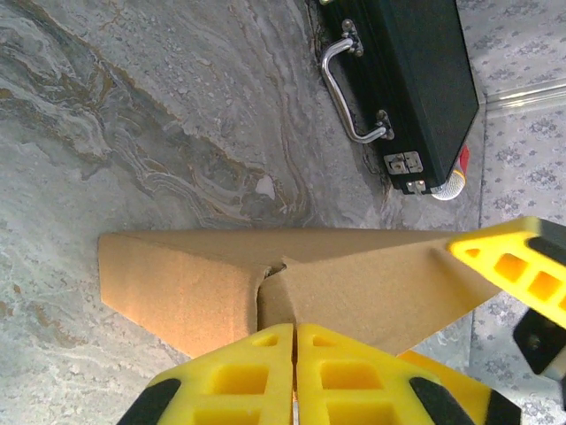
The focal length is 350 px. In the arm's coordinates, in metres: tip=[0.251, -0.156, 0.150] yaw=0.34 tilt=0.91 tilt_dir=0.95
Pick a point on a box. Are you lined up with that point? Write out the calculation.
Box: pixel (201, 288)
Where the gripper would land if lowered vertically: (211, 317)
Error right in the picture ≈ -0.001 m
Error up in the picture ≈ 0.010 m
Picture right, in the arm's axes = (cos(yaw), sin(yaw)) = (cos(0.34), sin(0.34)) = (0.943, 0.333)
Picture up, in the arm's axes = (-sin(yaw), cos(yaw)) = (-0.333, 0.943)
Move = error right · picture right + error up · picture up = -0.001 · (0.943, 0.333) + 0.010 · (-0.333, 0.943) = (-0.004, 0.009) m
Target = tip + move = (0.251, -0.156) + (-0.004, 0.009) = (0.247, -0.147) m
Distance to move = √((-0.004)² + 0.009²) = 0.010 m
Lined up (within 0.02 m)? 0.010 < 0.02, so yes
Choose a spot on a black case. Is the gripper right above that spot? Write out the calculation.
Black case: pixel (411, 74)
Where the gripper would land if lowered vertically: (211, 317)
Error right in the picture ≈ 0.259 m
Error up in the picture ≈ 0.178 m
Picture right, in the arm's axes = (cos(yaw), sin(yaw)) = (cos(0.34), sin(0.34)) = (0.943, 0.333)
Picture up, in the arm's axes = (-sin(yaw), cos(yaw)) = (-0.333, 0.943)
Move = error right · picture right + error up · picture up = 0.259 · (0.943, 0.333) + 0.178 · (-0.333, 0.943) = (0.185, 0.254) m
Target = tip + move = (0.251, -0.156) + (0.185, 0.254) = (0.436, 0.098) m
Distance to move = √(0.185² + 0.254²) = 0.314 m
Lined up (within 0.02 m)? 0.314 ≥ 0.02, so no
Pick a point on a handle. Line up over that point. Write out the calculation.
Handle: pixel (347, 43)
Where the gripper would land if lowered vertically: (211, 317)
Error right in the picture ≈ 0.200 m
Error up in the picture ≈ 0.200 m
Picture right, in the arm's axes = (cos(yaw), sin(yaw)) = (cos(0.34), sin(0.34)) = (0.943, 0.333)
Picture up, in the arm's axes = (-sin(yaw), cos(yaw)) = (-0.333, 0.943)
Move = error right · picture right + error up · picture up = 0.200 · (0.943, 0.333) + 0.200 · (-0.333, 0.943) = (0.122, 0.255) m
Target = tip + move = (0.251, -0.156) + (0.122, 0.255) = (0.373, 0.099) m
Distance to move = √(0.122² + 0.255²) = 0.283 m
Already lined up (within 0.02 m)? 0.283 ≥ 0.02, so no
